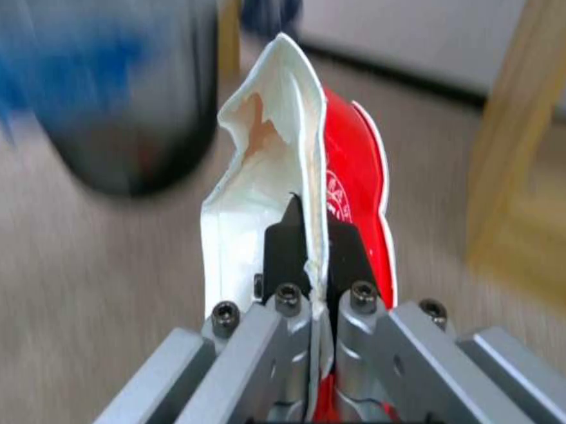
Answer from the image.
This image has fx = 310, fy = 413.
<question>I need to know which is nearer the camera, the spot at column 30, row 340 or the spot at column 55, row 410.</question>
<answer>The spot at column 55, row 410.</answer>
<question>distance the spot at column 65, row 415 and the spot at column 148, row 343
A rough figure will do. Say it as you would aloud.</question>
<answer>Eight centimetres.</answer>
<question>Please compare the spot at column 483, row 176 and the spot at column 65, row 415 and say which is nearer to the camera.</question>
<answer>The spot at column 65, row 415.</answer>
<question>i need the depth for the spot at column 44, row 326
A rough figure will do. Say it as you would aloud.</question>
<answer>Thirty-one centimetres.</answer>
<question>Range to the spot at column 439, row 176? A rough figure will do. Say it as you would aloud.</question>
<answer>Fifty-nine centimetres.</answer>
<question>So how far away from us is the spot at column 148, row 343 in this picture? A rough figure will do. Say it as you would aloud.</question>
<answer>Thirty-one centimetres.</answer>
